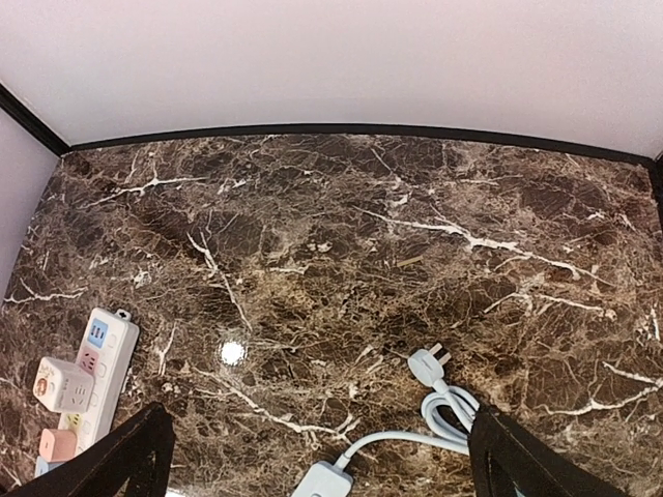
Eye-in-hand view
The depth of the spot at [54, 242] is 53.4cm.
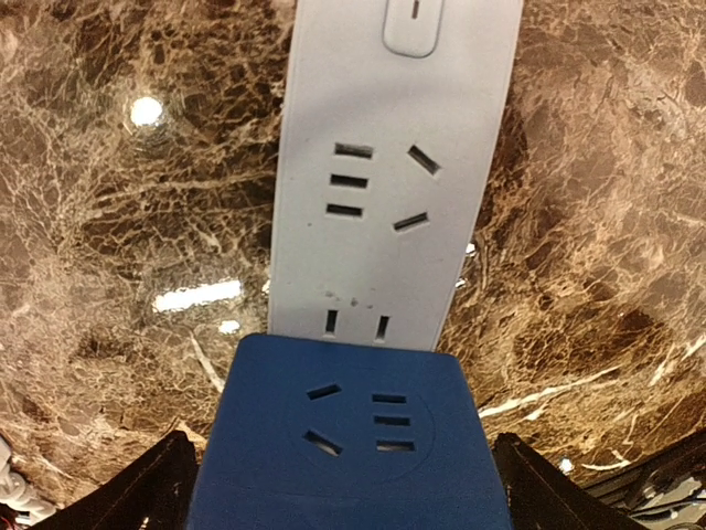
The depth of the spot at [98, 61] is 8.4cm.
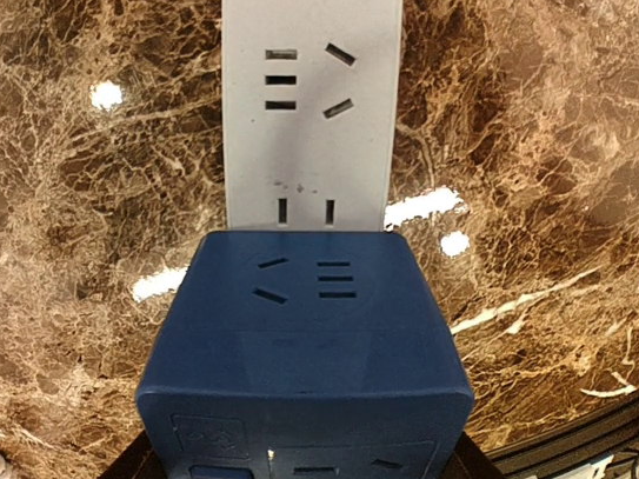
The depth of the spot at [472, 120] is 12.4cm.
